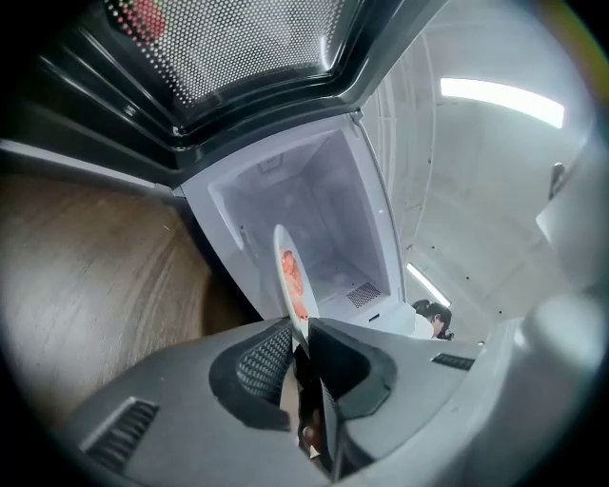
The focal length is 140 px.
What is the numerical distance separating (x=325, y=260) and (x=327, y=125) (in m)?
0.36

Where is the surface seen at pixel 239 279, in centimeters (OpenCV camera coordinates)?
(-8.0, 4.6, 16.5)

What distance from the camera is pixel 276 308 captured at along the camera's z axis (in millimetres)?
186

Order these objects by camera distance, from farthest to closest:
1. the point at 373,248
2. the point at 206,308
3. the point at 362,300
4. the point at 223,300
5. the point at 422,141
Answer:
the point at 422,141, the point at 362,300, the point at 373,248, the point at 223,300, the point at 206,308

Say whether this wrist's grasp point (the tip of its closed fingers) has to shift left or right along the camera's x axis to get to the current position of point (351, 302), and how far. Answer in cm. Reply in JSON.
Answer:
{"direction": "right", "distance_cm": 8.2}

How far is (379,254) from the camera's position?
208 millimetres

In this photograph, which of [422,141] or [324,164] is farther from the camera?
[422,141]

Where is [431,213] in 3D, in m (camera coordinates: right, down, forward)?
(2.585, -0.587, 2.335)

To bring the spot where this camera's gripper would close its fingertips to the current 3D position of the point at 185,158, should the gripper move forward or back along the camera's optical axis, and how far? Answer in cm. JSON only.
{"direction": "back", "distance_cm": 2.2}

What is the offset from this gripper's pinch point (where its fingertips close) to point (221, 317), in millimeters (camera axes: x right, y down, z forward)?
(-98, 28, 22)

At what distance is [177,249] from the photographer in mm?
116

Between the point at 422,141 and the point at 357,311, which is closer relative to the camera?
the point at 357,311

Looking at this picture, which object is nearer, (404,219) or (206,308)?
(206,308)

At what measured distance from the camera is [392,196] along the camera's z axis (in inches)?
92.18

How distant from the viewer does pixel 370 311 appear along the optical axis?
226 mm

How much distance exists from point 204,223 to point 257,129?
0.367 feet

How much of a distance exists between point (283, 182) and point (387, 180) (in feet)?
7.86

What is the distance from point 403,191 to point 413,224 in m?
0.86

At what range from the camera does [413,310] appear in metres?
0.22

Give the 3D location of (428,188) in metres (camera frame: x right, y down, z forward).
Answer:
(2.399, -1.037, 2.170)

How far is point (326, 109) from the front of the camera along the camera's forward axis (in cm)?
11.2

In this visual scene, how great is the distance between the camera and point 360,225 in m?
0.23

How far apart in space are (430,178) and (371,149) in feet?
10.21

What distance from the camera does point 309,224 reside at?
431mm

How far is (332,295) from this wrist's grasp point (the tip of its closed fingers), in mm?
202

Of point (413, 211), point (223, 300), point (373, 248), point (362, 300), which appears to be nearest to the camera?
point (223, 300)
